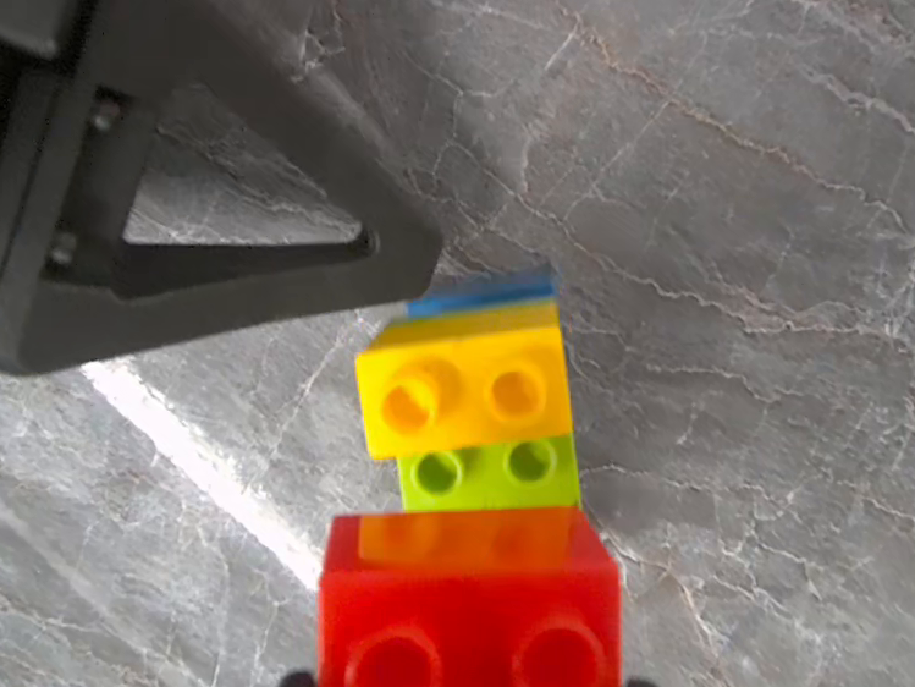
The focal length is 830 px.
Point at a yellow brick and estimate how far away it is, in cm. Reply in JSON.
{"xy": [462, 378], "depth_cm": 12.3}
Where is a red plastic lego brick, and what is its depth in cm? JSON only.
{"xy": [470, 622], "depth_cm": 8.2}
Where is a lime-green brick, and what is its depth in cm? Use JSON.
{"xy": [519, 474], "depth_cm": 13.2}
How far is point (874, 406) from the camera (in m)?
0.19
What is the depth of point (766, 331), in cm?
18.7
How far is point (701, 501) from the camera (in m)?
0.19
